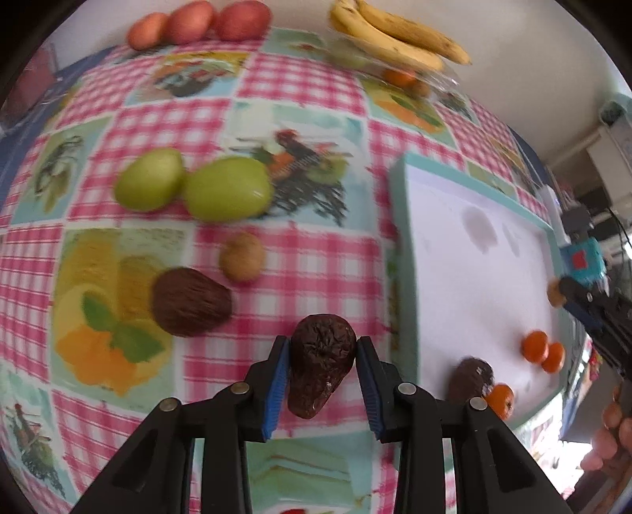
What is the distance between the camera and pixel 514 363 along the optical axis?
0.176 m

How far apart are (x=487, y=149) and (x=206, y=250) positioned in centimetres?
36.3

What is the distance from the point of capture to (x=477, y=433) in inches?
1.89

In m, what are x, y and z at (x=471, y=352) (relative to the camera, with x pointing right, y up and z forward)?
(0.121, -0.059, 0.162)

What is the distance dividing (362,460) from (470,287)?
0.513 ft

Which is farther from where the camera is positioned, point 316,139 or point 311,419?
point 316,139

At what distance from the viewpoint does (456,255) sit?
6.99 inches

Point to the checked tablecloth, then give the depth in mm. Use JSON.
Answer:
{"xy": [308, 99], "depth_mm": 174}

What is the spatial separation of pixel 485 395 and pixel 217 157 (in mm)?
246

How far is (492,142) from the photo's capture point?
0.277 meters

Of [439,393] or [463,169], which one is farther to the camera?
[463,169]

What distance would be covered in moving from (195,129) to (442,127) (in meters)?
0.261

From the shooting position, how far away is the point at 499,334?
6.91 inches

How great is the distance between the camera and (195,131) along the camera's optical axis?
14.3 centimetres

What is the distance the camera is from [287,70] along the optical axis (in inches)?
7.12

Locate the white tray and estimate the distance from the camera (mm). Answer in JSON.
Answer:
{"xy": [466, 277], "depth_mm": 176}

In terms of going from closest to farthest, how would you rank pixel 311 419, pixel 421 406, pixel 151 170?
pixel 421 406 → pixel 151 170 → pixel 311 419

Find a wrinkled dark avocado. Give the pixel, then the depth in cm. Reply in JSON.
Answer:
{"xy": [319, 364], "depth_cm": 9.9}

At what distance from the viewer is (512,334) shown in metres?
0.182

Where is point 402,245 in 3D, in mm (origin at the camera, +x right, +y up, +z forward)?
(52, 20, 145)
